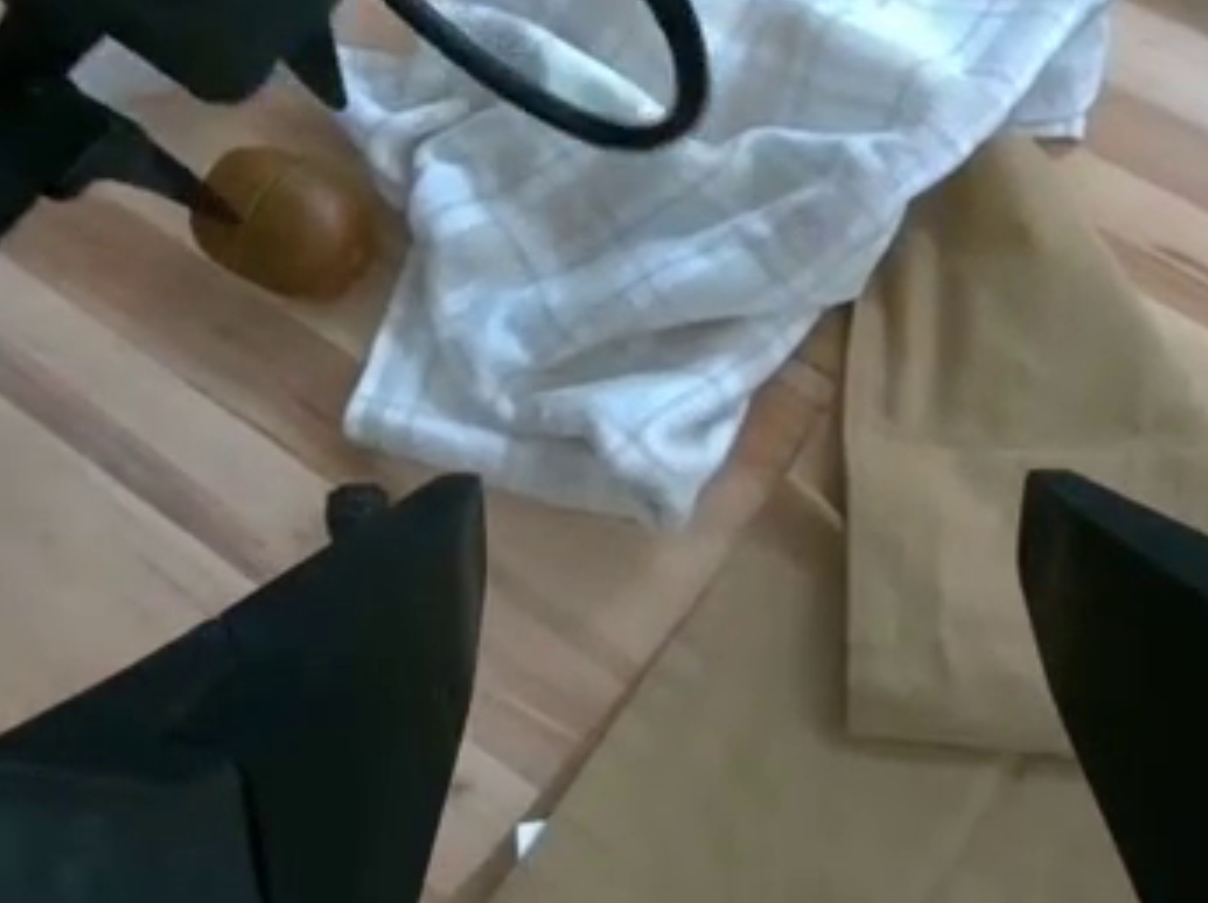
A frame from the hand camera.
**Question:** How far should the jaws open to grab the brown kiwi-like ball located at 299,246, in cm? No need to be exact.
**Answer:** roughly 6 centimeters

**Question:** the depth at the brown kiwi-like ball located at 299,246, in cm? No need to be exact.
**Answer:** roughly 41 centimeters

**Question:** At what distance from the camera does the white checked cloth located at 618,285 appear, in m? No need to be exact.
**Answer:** roughly 0.40 meters

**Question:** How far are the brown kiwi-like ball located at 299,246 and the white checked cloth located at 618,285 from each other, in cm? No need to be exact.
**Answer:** roughly 12 centimeters

